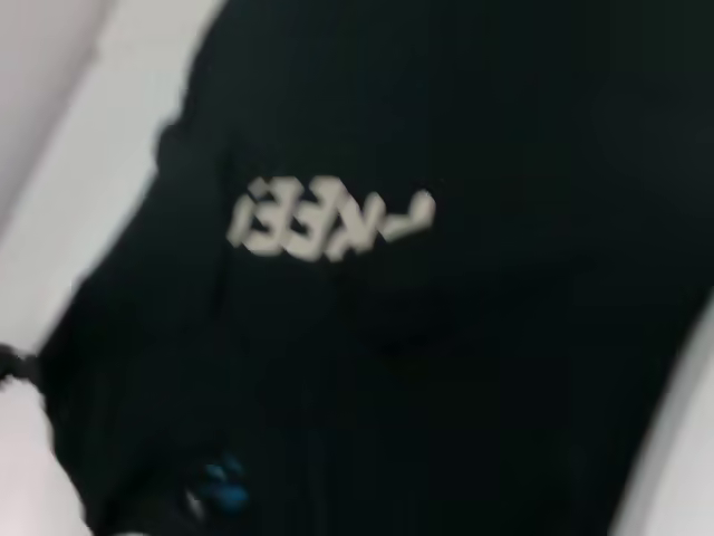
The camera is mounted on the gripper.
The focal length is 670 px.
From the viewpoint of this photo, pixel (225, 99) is 57.0 centimetres away.
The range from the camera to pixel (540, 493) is 27.4 centimetres.
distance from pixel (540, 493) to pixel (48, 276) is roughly 53.9 centimetres
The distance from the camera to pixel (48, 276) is 65.4 centimetres.
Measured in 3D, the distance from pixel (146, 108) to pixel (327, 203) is 32.2 centimetres.
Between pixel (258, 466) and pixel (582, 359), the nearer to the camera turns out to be pixel (582, 359).
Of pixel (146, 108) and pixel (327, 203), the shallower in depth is pixel (327, 203).
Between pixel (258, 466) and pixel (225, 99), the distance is 32.2 centimetres.
